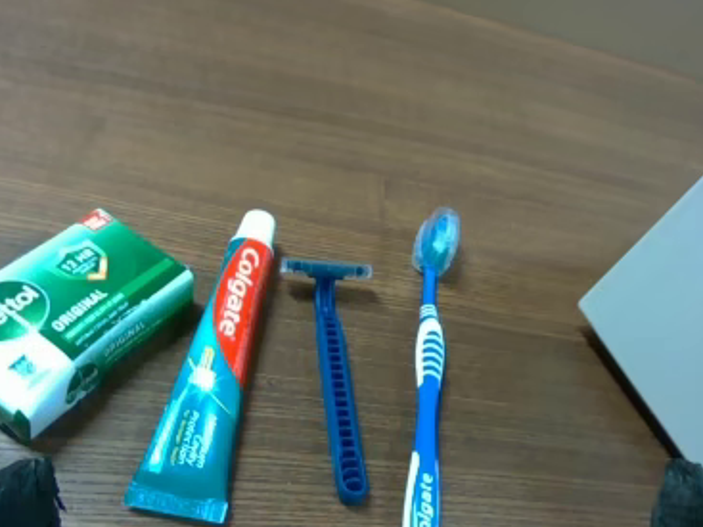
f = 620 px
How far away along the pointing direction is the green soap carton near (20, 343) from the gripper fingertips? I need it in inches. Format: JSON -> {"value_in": 4.3}
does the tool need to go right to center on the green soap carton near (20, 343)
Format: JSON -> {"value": false}
